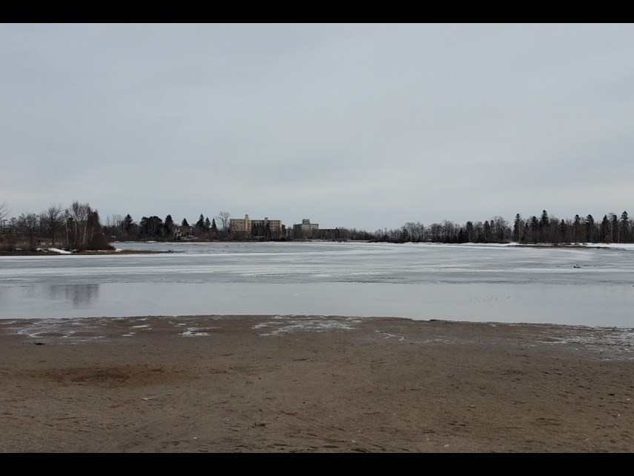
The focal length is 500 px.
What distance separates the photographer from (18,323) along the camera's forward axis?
40.8 feet

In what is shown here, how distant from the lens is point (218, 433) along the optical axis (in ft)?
16.2

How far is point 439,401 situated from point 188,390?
10.6 feet

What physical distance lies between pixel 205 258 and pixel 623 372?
1737 inches

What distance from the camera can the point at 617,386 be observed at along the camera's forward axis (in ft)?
21.8

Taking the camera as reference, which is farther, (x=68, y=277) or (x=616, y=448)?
(x=68, y=277)

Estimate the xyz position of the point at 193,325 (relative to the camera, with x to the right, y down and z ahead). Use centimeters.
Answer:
(-298, 211, 1218)

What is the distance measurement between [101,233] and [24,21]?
77262 mm

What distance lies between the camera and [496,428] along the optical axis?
504 centimetres

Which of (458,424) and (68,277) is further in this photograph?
(68,277)

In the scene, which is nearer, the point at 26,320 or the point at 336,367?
the point at 336,367

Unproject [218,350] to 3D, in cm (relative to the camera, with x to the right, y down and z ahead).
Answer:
(-181, 208, 930)

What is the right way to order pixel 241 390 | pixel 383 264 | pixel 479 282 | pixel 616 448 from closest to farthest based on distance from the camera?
pixel 616 448, pixel 241 390, pixel 479 282, pixel 383 264

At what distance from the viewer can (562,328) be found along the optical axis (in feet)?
37.5

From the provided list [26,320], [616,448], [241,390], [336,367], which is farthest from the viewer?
[26,320]

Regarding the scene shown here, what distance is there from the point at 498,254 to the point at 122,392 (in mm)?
54934

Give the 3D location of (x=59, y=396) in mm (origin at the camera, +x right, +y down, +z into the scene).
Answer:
(-3209, 1981, 6319)

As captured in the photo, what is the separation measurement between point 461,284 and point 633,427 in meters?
17.3

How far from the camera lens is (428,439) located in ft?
15.4

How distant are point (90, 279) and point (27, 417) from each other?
21315 mm

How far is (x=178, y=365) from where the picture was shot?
8184 millimetres

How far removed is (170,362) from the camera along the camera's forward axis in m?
8.41

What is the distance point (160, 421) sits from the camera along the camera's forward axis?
5372 mm
